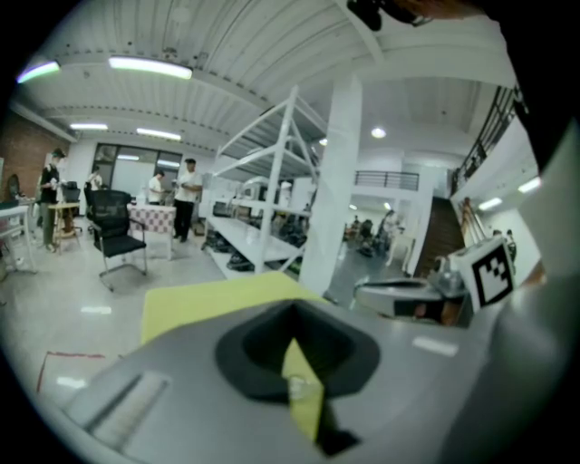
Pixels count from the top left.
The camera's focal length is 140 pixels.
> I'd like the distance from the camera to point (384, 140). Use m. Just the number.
4.90
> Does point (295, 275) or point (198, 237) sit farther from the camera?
point (198, 237)
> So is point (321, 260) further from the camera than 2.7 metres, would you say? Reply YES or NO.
NO
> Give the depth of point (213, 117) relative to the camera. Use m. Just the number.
2.35
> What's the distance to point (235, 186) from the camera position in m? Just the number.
5.28
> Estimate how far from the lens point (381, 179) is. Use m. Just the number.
5.65
